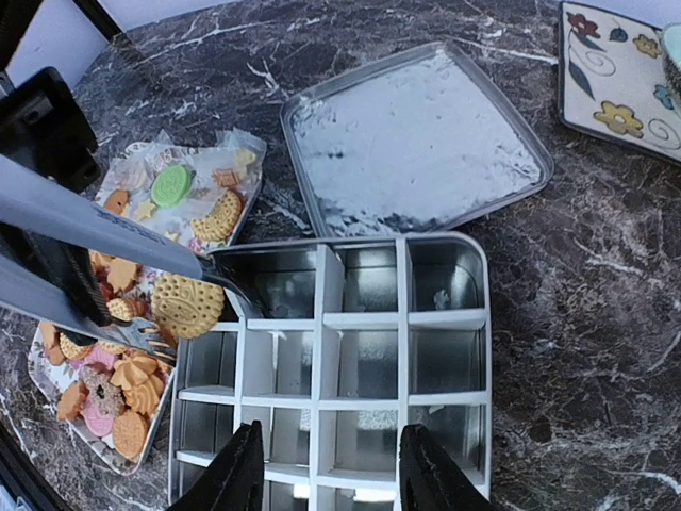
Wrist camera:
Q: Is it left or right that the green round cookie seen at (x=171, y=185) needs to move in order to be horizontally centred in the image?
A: Right.
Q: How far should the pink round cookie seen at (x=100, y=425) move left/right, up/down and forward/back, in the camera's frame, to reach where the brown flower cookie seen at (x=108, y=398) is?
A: 0.8 in right, 1.3 in up and 0.3 in back.
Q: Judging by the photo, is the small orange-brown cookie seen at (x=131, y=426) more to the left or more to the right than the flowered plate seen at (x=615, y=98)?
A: Left.
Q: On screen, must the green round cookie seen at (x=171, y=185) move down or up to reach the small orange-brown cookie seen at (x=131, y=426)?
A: Down.
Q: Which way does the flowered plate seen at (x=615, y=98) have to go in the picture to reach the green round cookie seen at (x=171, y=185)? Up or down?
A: Down.
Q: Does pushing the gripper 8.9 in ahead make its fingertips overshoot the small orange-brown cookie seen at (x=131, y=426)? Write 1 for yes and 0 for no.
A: 1
